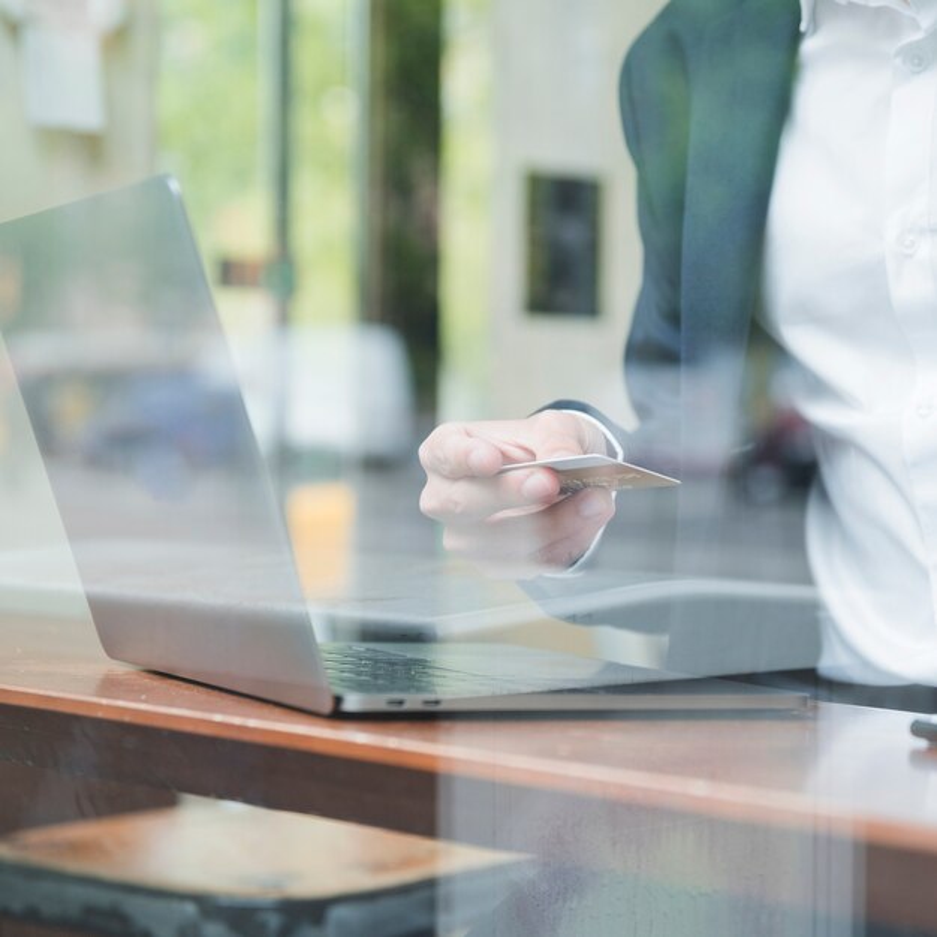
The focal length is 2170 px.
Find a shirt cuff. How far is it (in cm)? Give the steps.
Pixel: (600, 533)
Endpoints: (575, 575), (603, 424)
Apparent size = √((603 - 575)² + (575 - 424)²) = 154 px
True size ≈ 8.1 cm
Distance = focal length · true size / apparent size = 2170 · 8.1 / 154 = 114.1 cm
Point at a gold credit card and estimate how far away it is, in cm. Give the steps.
Pixel: (596, 473)
Endpoints: (505, 466), (678, 482)
Apparent size = √((678 - 505)² + (482 - 466)²) = 174 px
True size ≈ 7.8 cm
Distance = focal length · true size / apparent size = 2170 · 7.8 / 174 = 97.3 cm
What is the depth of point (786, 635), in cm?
128.5
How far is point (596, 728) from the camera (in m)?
0.896
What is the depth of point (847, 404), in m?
1.212
